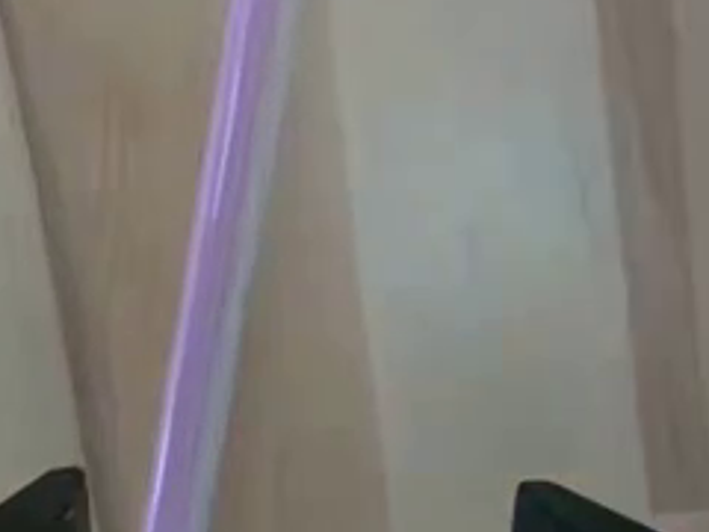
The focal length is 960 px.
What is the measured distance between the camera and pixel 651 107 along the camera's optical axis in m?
0.17

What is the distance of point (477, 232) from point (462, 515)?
1.88 inches

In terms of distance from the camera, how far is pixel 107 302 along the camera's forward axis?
0.515 feet

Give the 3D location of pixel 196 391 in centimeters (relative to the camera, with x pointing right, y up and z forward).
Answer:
(-2.7, -2.1, 15.8)

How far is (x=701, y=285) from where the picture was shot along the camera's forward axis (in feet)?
0.56

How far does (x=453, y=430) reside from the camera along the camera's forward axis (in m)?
0.16

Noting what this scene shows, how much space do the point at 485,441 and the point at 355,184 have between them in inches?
1.90

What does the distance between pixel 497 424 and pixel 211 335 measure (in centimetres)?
5.0

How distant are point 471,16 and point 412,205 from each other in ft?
0.11

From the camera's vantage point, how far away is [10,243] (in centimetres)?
15.5

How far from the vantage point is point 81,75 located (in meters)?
0.16

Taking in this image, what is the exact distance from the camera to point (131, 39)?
159 millimetres

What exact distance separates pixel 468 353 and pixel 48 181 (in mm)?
76

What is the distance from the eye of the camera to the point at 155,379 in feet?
0.52

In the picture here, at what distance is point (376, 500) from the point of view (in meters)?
0.16

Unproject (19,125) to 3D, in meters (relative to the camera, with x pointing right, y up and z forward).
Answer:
(-0.056, 0.023, 0.156)

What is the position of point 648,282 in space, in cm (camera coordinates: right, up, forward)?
(4.8, -0.3, 16.8)

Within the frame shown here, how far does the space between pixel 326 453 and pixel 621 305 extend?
5.5 centimetres
